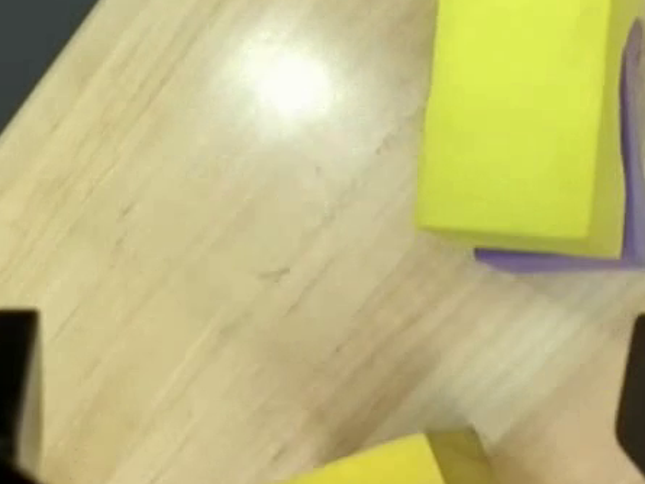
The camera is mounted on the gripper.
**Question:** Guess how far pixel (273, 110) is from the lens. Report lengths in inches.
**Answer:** 13.9 in

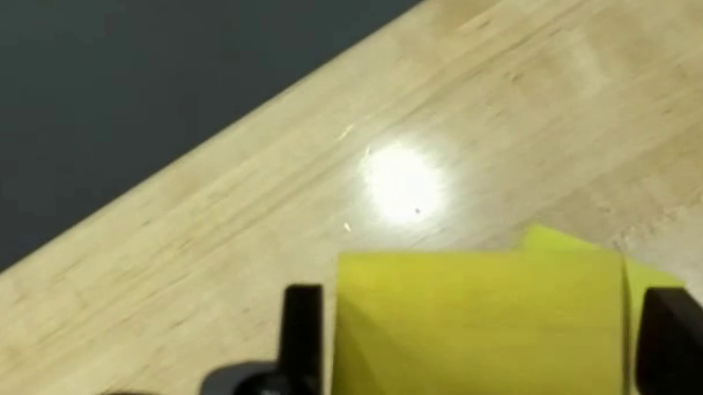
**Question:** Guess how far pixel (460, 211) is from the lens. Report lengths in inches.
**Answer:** 11.9 in

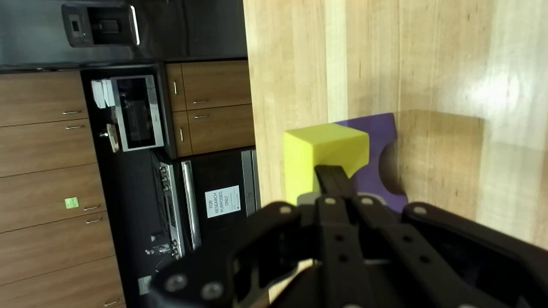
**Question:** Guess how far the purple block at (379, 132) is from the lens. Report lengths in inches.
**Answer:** 8.3 in

